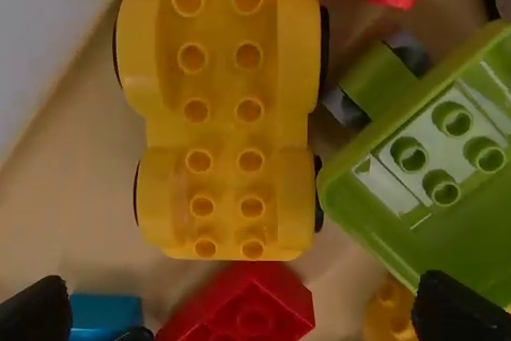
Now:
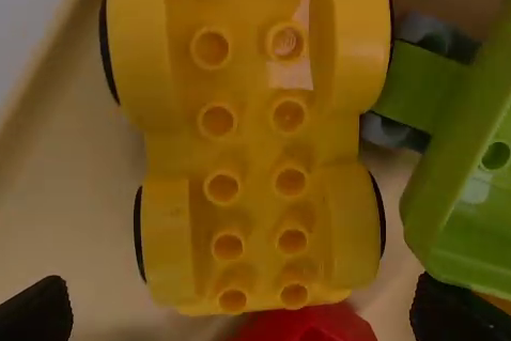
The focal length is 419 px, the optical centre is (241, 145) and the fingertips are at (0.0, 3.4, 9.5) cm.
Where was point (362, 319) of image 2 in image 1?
[305, 287]
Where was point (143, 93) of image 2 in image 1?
[140, 88]
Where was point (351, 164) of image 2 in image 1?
[297, 151]
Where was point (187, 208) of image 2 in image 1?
[172, 175]
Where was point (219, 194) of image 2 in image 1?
[196, 166]
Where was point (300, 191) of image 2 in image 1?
[258, 169]
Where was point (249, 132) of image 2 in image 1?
[219, 121]
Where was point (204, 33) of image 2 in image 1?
[187, 47]
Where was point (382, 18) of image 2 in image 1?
[315, 44]
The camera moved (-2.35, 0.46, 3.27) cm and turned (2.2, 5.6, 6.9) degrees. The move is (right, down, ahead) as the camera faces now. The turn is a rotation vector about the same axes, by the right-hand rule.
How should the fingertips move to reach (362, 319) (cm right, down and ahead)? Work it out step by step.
In image 1: (305, 287)
Lens distortion: small
Without the rotation = (305, 287) rotated by (-2.2, -5.6, -6.9) degrees = (282, 297)
Shift in x = 282 - 362 = -80 px
Pixels from centre = 282 - 241 = 41 px
Depth = (focal length · move right - pixels from centre · move ahead) / shift = (419 · (-2.35) - 41 · 3.27) / (-80) = (-984.65 - 134.07) / (-80) = -1118.72 / (-80) = 14.0 cm
Right of the camera = (x - centre x) · depth / focal length = (362 - 241) · 14.0 / 419 = 4.0 cm
Down from the camera = (y - centre y) · depth / focal length = (319 - 145) · 14.0 / 419 = 5.8 cm
From the fingertips = (right, down, depth) - fingertips = (4.0, 5.8, 14.0) - (0.0, 3.4, 9.5) = (4.0, 2.4, 4.5) cm
Between the fingers? no
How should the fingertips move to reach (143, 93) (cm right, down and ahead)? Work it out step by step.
In image 1: (140, 88)
Lens distortion: small
Without the rotation = (140, 88) rotated by (-2.2, -5.6, -6.9) degrees = (91, 118)
Shift in x = 91 - 143 = -52 px
Pixels from centre = 91 - 241 = -150 px
Depth = (focal length · move right - pixels from centre · move ahead) / shift = (419 · (-2.35) - (-150) · 3.27) / (-52) = (-984.65 - (-490.5)) / (-52) = -494.15 / (-52) = 9.5 cm
Right of the camera = (x - centre x) · depth / focal length = (143 - 241) · 9.5 / 419 = -2.2 cm
Down from the camera = (y - centre y) · depth / focal length = (93 - 145) · 9.5 / 419 = -1.2 cm
From the fingertips = (right, down, depth) - fingertips = (-2.2, -1.2, 9.5) - (0.0, 3.4, 9.5) = (-2.2, -4.6, 0.0) cm
Between the fingers? no
